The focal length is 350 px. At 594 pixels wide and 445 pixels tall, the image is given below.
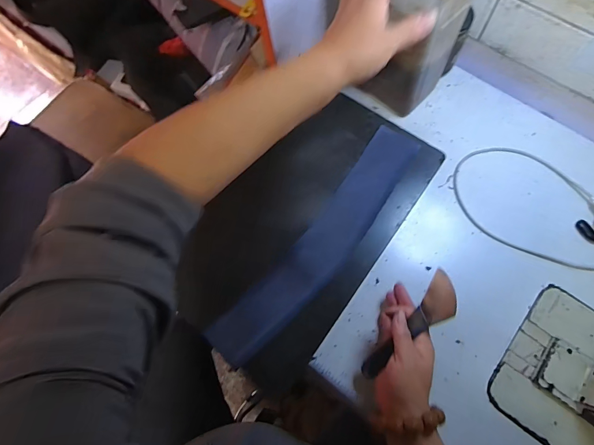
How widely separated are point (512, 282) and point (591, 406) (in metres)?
0.156

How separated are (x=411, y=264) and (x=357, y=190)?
0.128 metres

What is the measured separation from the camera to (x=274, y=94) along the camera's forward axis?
0.884ft

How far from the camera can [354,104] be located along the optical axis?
1.728 feet

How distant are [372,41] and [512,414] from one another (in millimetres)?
449

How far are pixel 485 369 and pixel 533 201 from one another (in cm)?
24.8

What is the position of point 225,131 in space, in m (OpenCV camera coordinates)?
(-0.055, -0.071, 0.275)

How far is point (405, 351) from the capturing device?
357 mm

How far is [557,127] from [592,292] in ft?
0.843

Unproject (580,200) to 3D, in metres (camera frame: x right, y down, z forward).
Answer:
(0.408, -0.032, 0.471)

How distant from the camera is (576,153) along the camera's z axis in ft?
1.643

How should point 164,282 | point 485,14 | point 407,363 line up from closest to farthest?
point 164,282 → point 407,363 → point 485,14

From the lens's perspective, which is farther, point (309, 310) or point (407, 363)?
point (309, 310)

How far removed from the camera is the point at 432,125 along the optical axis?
0.539 metres

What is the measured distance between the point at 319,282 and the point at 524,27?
0.459 meters

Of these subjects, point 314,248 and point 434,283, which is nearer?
point 434,283

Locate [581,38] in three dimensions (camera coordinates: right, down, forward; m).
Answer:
(0.373, -0.241, 0.429)

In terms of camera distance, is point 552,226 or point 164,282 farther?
point 552,226

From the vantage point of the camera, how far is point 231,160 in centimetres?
28.7

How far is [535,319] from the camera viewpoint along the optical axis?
1.417 ft

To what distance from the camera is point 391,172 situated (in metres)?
0.483

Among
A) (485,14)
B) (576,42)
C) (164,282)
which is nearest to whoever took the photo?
(164,282)

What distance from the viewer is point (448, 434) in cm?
40.7
